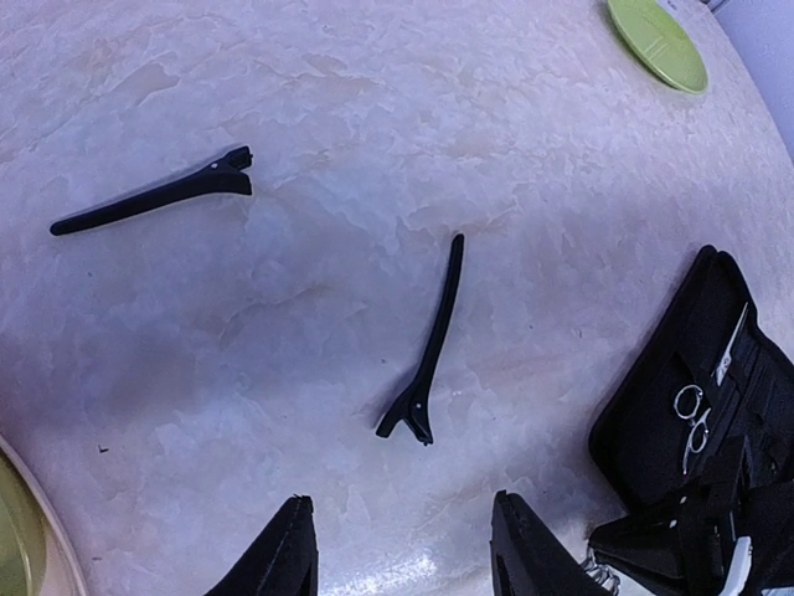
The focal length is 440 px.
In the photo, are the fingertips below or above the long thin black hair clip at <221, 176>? below
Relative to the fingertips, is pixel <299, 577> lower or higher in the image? lower
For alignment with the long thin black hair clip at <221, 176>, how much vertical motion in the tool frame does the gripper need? up 53 mm
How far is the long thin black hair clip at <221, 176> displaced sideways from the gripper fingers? left 88 mm
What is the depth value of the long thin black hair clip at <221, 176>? 199 mm
